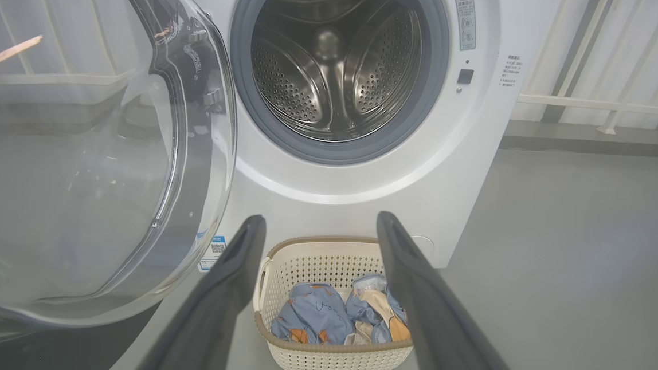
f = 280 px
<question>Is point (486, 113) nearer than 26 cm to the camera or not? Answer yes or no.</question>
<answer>No</answer>
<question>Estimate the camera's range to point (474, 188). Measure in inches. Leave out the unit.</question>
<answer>21.2</answer>
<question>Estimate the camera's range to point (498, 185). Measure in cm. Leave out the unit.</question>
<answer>106.0</answer>
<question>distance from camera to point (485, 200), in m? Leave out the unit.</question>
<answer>0.969</answer>
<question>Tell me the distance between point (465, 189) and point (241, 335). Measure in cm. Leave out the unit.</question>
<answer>49.8</answer>
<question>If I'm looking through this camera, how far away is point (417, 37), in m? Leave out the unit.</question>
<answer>0.420</answer>
